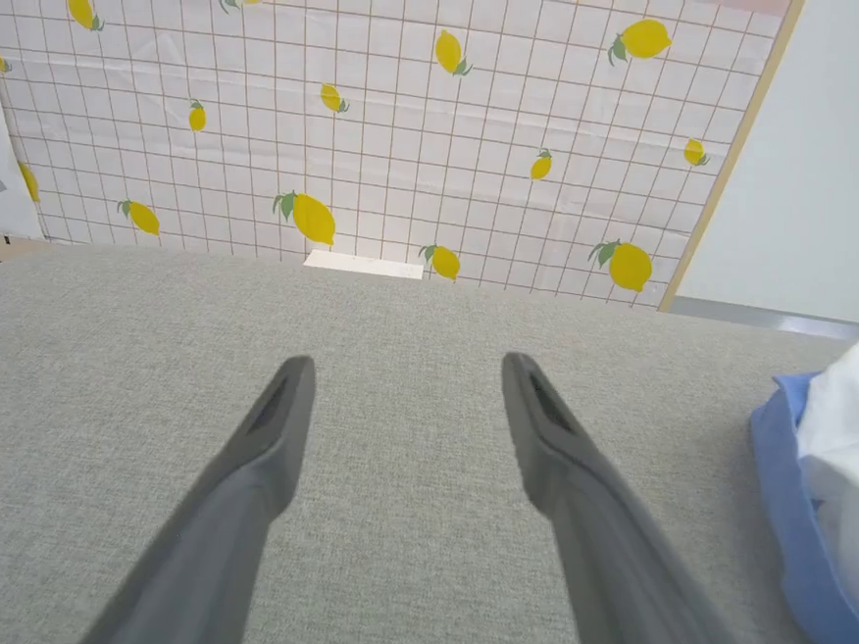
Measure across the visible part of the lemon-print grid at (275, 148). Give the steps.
Real size ≈ 122.7 cm
Opposite edges: (16, 145), (724, 154)
Size in the image = √((724 - 16)² + (154 - 145)²) = 708 px
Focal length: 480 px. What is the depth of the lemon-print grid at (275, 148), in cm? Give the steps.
Distance from the camera = focal length × real size / size in the image = 480 × 122.7 / 708 = 83.2 cm
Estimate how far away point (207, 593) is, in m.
0.060
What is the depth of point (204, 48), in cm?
74.7
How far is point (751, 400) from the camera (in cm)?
28.6
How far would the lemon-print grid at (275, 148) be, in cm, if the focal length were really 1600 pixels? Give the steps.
Distance from the camera = focal length × real size / size in the image = 1600 × 122.7 / 708 = 277.3 cm
